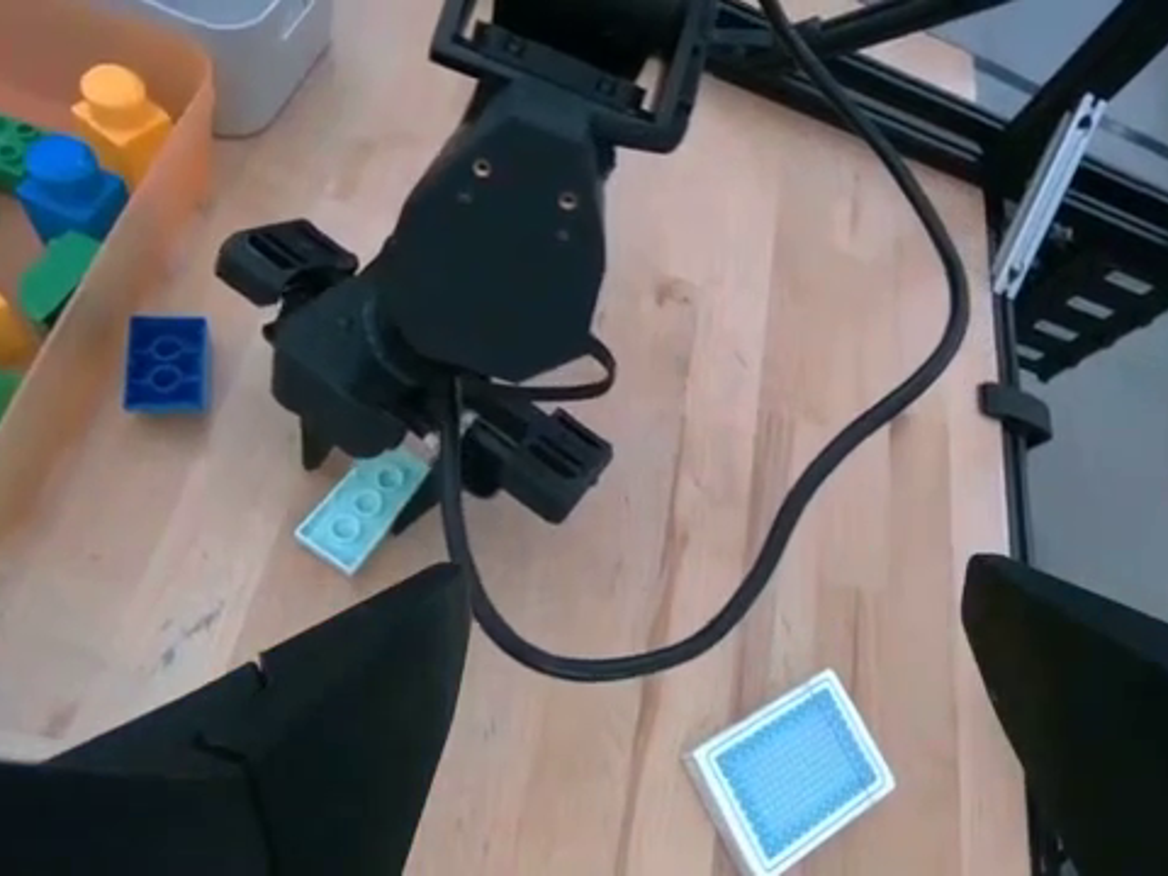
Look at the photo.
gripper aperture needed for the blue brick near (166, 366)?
3.8 cm.

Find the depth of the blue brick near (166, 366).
35.9 cm.

